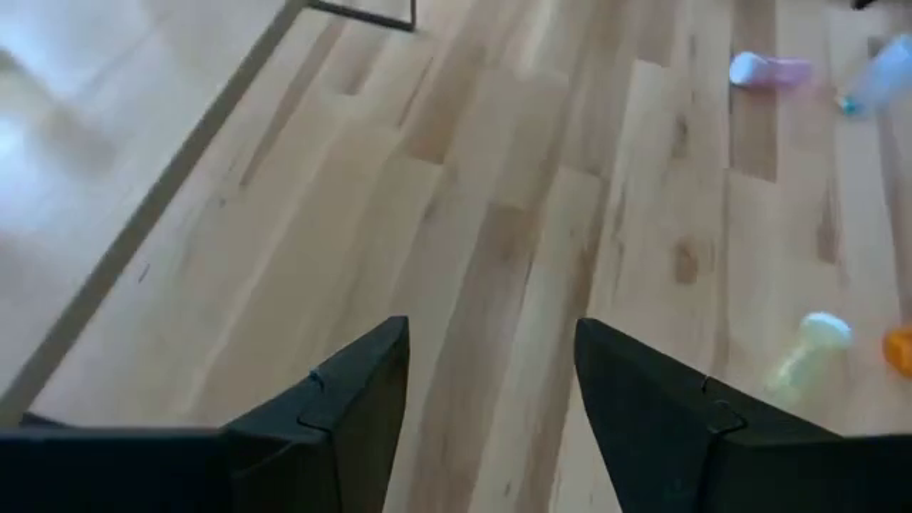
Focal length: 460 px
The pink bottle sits 42.9 cm from the gripper's fingertips.
